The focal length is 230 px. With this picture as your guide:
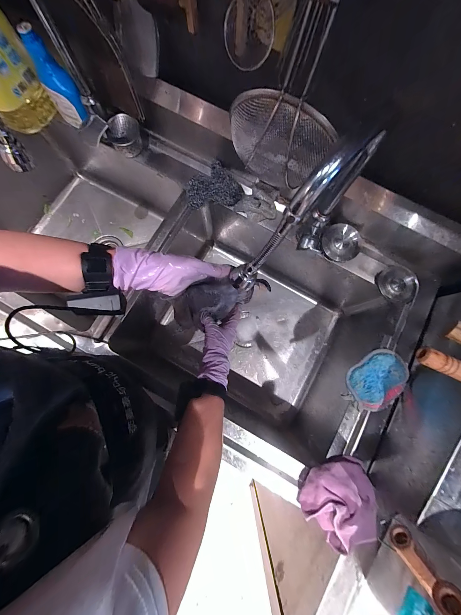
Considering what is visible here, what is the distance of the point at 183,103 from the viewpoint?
0.462 m

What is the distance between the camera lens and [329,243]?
50.9 centimetres

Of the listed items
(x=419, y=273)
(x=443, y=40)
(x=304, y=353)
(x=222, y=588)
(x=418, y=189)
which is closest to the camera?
(x=443, y=40)

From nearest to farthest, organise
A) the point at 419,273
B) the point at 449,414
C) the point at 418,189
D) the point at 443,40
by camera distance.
the point at 443,40
the point at 449,414
the point at 418,189
the point at 419,273

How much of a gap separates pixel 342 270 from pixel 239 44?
0.445 m

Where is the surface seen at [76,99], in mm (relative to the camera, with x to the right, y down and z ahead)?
(-333, -450, 491)

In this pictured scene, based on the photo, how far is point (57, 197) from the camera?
2.530 feet

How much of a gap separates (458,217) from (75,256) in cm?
63.3

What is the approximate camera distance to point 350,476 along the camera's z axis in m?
0.405

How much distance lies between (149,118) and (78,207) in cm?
44.5

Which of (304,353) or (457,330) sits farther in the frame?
(304,353)

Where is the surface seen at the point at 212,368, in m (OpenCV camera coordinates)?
(-0.031, 0.106, 0.390)

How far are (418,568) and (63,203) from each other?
115.1 cm

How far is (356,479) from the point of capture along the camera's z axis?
0.403m

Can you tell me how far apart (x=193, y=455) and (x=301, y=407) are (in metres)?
0.463

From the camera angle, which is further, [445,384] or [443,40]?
[445,384]

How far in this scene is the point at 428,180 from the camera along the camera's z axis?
397 mm

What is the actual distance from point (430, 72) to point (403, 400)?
52.7 centimetres

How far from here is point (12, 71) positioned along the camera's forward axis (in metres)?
0.462

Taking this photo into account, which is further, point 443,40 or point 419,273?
point 419,273

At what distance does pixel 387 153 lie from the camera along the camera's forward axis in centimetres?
38.7

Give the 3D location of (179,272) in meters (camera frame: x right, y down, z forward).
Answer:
(-0.077, -0.053, 0.344)

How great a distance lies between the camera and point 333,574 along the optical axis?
399mm
